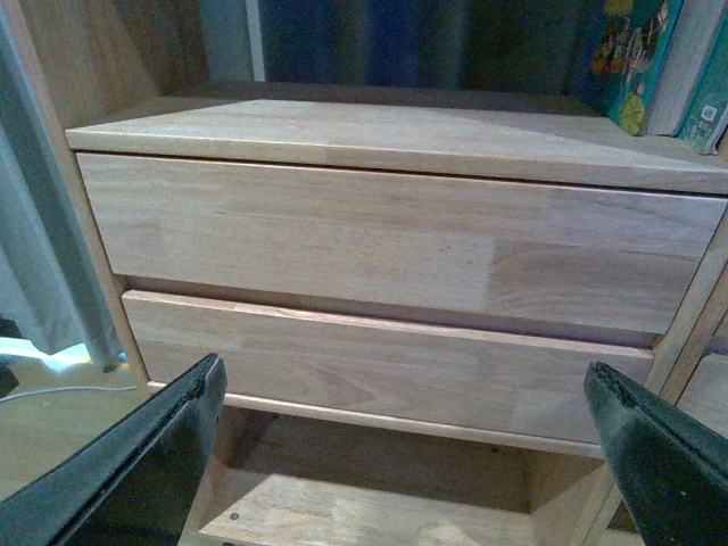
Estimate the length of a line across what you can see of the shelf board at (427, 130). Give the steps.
Actual size ≈ 53.3 cm
Endpoints: (125, 110), (691, 149)
Apparent size = √((691 - 125)² + (149 - 110)²) = 567 px
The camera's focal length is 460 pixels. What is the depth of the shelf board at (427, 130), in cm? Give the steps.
Distance = focal length × actual size / apparent size = 460 × 53.3 / 567 = 43.2 cm
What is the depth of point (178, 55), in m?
0.564
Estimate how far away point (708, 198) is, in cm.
33.5
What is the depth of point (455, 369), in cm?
46.0
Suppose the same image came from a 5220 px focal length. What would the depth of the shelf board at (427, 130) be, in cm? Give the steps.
Distance = focal length × actual size / apparent size = 5220 × 53.3 / 567 = 490.7 cm
